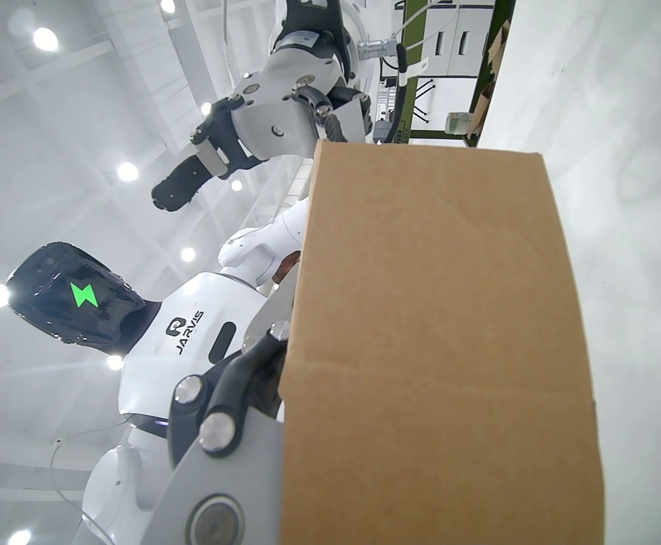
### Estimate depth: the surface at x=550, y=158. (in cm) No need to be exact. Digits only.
28

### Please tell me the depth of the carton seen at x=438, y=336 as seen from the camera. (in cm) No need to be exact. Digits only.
6

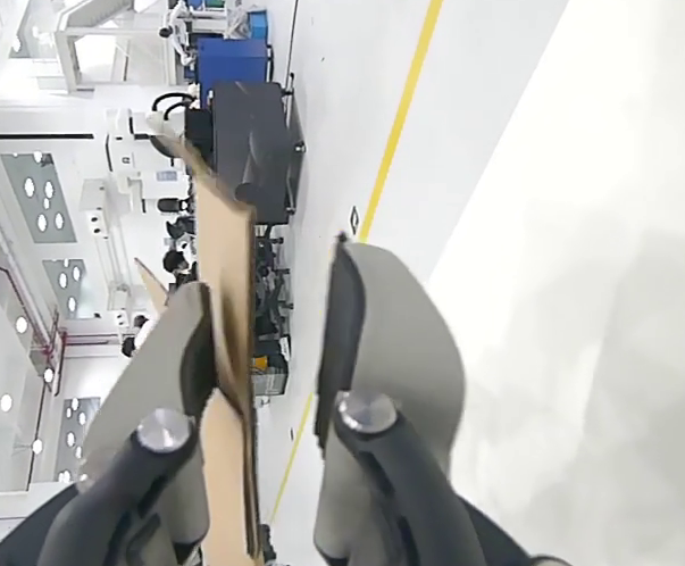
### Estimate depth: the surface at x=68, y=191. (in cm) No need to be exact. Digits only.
717

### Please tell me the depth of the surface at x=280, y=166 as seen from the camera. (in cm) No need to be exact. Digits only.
329

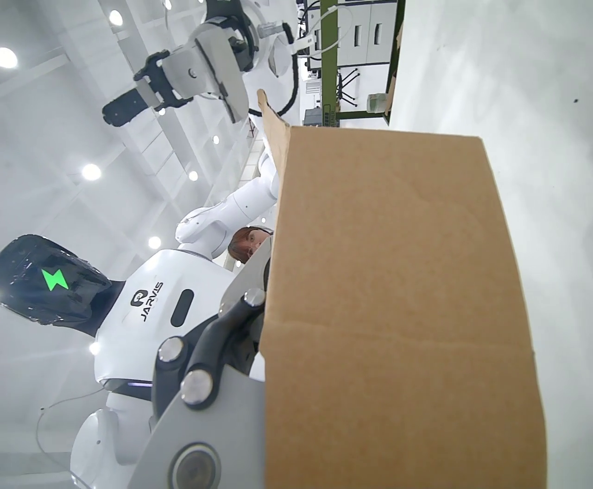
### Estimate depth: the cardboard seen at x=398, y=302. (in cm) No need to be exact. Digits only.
6

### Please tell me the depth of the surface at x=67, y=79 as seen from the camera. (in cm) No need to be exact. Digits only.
291

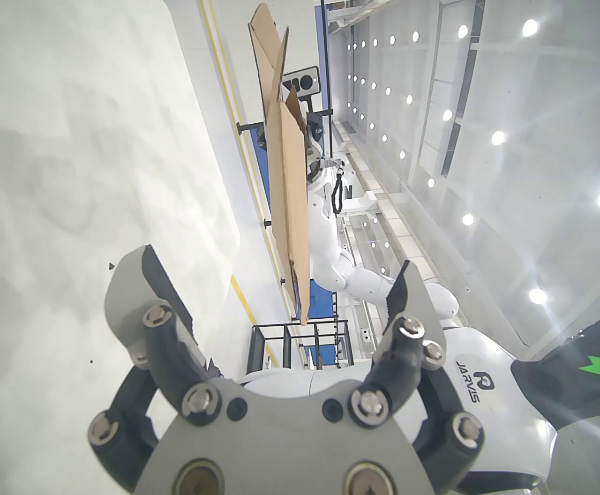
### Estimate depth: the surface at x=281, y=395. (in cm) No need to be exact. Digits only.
53

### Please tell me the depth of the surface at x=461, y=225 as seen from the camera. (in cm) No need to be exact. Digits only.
453

